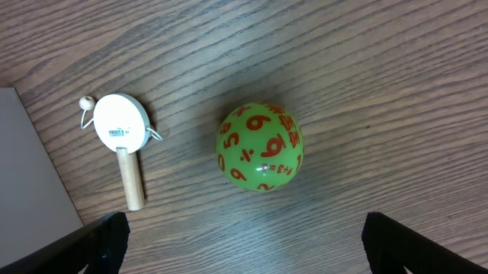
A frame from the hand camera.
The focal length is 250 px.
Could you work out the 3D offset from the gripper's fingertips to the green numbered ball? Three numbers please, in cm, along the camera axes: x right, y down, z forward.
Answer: (1.2, -3.3, 6.0)
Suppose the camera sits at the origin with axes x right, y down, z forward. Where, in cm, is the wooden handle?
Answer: (-9.6, 2.0, 20.8)
